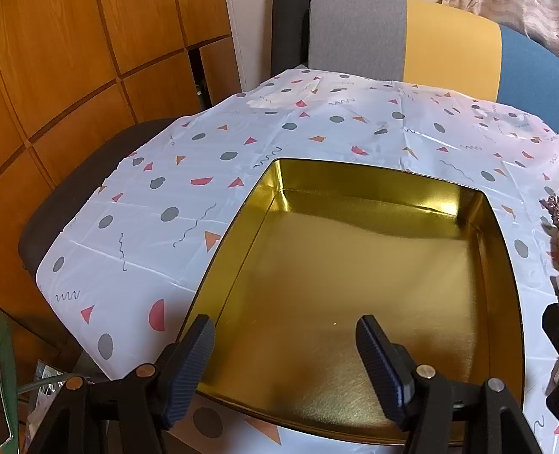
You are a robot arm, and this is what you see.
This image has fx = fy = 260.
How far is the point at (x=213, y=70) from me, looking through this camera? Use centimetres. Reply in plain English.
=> Somewhere near 110.7 centimeters.
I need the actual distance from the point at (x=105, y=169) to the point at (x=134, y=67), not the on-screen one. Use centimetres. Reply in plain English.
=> It's about 49.8 centimeters.
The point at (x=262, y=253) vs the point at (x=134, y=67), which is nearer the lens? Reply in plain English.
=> The point at (x=262, y=253), I think.
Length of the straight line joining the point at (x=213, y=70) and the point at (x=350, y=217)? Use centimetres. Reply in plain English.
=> I'd say 118.9 centimeters.
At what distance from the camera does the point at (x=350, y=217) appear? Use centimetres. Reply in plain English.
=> Roughly 30.7 centimeters.
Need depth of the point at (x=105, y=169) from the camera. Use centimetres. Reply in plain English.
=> 51.9 centimeters.
